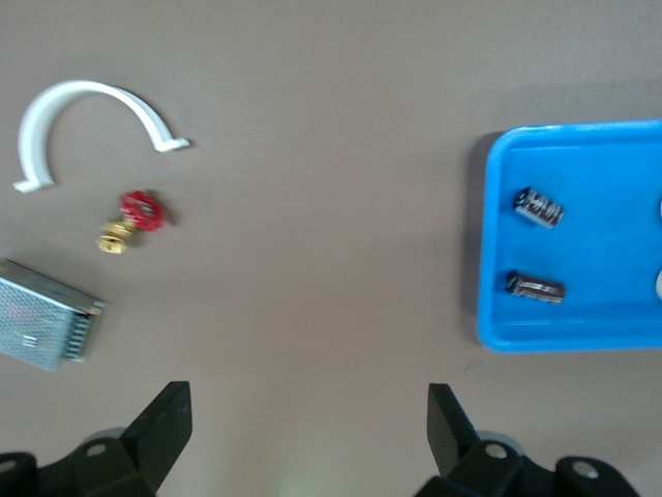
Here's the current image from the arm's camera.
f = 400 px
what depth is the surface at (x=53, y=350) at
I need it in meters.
0.499 meters.
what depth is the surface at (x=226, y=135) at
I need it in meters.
0.450 meters.
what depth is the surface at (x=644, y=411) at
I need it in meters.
0.540 meters.
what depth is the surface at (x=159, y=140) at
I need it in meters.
0.432 meters.
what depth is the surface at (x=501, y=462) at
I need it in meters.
0.099 meters.
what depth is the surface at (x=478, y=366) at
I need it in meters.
0.526 meters.
